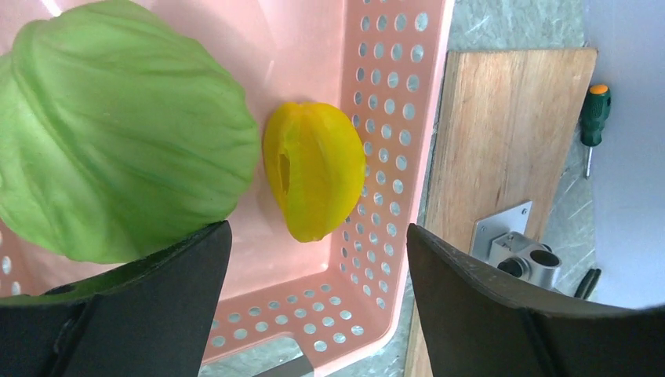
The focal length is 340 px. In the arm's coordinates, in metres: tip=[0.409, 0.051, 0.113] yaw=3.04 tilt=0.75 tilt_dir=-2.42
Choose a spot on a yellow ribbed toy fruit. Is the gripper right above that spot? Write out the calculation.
Yellow ribbed toy fruit: pixel (312, 144)
Spot straight below the gripper: (249, 175)
Gap right in the picture ≈ 0.021 m
Gap up in the picture ≈ 0.026 m
Picture right, in the arm's axes = (cos(yaw), sin(yaw)) = (cos(3.04), sin(3.04)) = (-0.995, 0.101)
Picture up, in the arm's axes = (-sin(yaw), cos(yaw)) = (-0.101, -0.995)
Move = gap right * picture right + gap up * picture up = 0.021 * (-0.995, 0.101) + 0.026 * (-0.101, -0.995) = (-0.024, -0.024) m
Target = tip + move = (0.409, 0.051) + (-0.024, -0.024) = (0.385, 0.027) m
Length of the move = sqrt((-0.024)^2 + (-0.024)^2) = 0.034 m
Lined up (within 0.02 m)? 0.034 >= 0.02, so no
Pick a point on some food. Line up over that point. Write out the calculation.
Food: pixel (130, 137)
Spot straight below the gripper: (249, 175)
Gap right in the picture ≈ -0.064 m
Gap up in the picture ≈ 0.047 m
Picture right, in the arm's axes = (cos(yaw), sin(yaw)) = (cos(3.04), sin(3.04)) = (-0.995, 0.101)
Picture up, in the arm's axes = (-sin(yaw), cos(yaw)) = (-0.101, -0.995)
Move = gap right * picture right + gap up * picture up = -0.064 * (-0.995, 0.101) + 0.047 * (-0.101, -0.995) = (0.059, -0.053) m
Target = tip + move = (0.409, 0.051) + (0.059, -0.053) = (0.468, -0.002) m
Length of the move = sqrt(0.059^2 + (-0.053)^2) = 0.079 m
Lined up before the move (within 0.02 m)? 0.079 >= 0.02, so no
